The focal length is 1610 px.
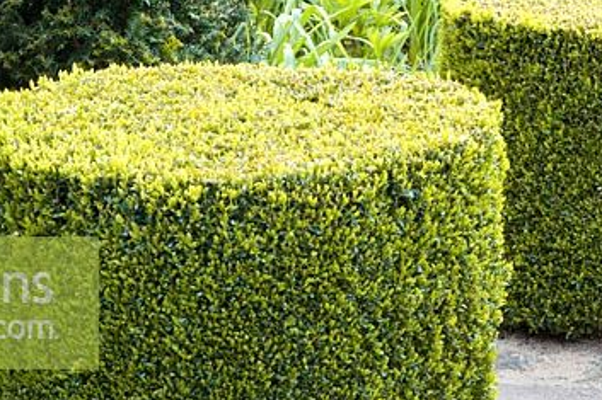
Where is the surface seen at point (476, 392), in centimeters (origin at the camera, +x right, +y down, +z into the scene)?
(39, 43, 357)

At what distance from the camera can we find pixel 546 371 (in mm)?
4825

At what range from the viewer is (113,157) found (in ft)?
10.7

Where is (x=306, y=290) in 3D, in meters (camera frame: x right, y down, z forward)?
(0.01, 0.18, 3.19)

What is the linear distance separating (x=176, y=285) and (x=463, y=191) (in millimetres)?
678

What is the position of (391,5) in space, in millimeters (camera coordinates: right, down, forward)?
(378, -813, 6716)

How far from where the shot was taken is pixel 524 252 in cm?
500

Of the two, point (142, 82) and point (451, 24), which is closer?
point (142, 82)

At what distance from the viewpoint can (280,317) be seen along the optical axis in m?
3.18

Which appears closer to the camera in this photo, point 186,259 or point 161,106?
point 186,259

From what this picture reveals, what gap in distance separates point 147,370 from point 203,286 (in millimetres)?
206

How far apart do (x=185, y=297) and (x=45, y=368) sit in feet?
1.15

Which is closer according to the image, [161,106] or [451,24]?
[161,106]

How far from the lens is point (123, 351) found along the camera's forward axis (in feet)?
10.5

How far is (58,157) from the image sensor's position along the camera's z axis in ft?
10.7

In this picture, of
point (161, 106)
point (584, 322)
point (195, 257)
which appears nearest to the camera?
point (195, 257)

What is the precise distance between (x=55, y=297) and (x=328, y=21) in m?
3.33

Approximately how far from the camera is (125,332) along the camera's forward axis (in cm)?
318

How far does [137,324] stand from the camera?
3.17 m

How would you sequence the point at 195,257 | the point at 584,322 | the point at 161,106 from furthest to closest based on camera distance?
the point at 584,322 > the point at 161,106 > the point at 195,257

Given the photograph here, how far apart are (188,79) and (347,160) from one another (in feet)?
2.68

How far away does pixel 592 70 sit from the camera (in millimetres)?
4807

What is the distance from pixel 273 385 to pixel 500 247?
71cm
